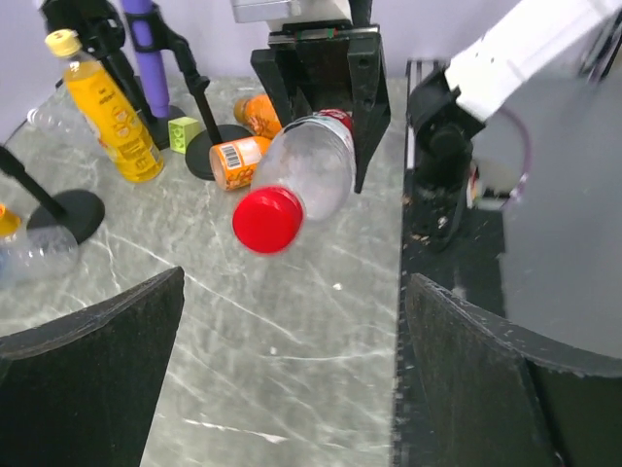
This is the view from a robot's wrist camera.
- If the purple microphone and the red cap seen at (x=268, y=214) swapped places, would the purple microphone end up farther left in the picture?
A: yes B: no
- B
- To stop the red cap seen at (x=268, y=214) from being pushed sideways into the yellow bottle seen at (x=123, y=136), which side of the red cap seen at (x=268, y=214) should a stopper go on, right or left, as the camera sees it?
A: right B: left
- B
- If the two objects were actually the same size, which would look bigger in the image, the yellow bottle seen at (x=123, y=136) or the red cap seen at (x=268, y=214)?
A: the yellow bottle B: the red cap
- B
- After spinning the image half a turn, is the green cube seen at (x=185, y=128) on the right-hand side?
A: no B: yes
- B
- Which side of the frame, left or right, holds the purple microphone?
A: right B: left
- B
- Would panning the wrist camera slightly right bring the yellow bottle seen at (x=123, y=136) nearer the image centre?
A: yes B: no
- B
